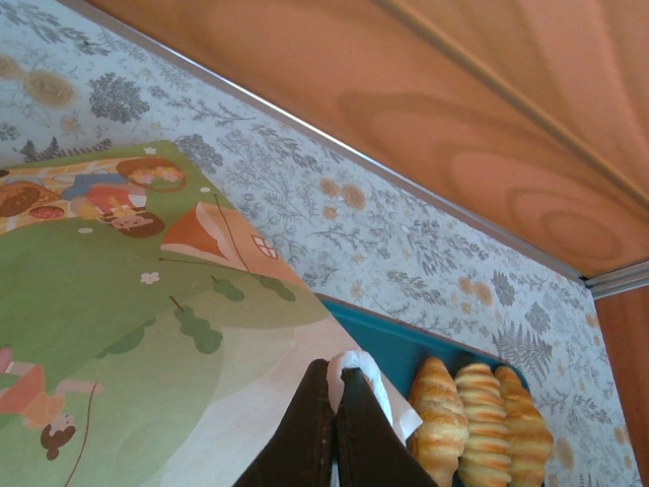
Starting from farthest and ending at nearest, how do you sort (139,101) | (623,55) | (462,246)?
(462,246) > (623,55) > (139,101)

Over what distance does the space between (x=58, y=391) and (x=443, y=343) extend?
1.413 ft

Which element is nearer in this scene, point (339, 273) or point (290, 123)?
point (339, 273)

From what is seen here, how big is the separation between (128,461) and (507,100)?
0.558 m

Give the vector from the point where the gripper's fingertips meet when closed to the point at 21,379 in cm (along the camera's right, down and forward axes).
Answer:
(-14.5, 3.2, 9.0)

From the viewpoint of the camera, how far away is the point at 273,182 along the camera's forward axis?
0.477 meters

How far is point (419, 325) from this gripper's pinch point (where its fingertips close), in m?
0.440

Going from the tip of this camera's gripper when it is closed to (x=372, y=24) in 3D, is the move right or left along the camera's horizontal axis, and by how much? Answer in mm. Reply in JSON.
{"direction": "right", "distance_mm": 53}

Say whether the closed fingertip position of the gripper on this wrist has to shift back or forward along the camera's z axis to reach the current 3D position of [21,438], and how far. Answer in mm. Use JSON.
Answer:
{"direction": "forward", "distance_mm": 77}

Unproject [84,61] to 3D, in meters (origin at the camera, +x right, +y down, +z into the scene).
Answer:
(-0.249, -0.188, 0.405)

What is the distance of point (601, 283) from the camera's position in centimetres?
83.5

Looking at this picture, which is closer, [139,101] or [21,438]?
[21,438]

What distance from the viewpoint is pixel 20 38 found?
0.379 m

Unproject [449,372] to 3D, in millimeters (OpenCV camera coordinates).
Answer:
(158, 165, 500)

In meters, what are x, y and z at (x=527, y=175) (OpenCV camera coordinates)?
(0.327, -0.109, 0.634)

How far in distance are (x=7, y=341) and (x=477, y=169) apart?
61.5 centimetres

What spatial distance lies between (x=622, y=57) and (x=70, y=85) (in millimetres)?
604

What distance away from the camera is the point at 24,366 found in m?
0.189

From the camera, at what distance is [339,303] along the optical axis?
1.485 ft

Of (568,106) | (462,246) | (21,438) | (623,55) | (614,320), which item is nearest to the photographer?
(21,438)

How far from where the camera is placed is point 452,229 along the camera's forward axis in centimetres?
63.6

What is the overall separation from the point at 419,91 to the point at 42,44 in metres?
0.427

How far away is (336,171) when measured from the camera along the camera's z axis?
1.787ft

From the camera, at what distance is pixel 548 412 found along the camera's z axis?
582 mm

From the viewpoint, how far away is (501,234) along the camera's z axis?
71.7cm

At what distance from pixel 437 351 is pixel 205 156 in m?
0.369

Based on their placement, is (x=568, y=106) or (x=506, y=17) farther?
(x=568, y=106)
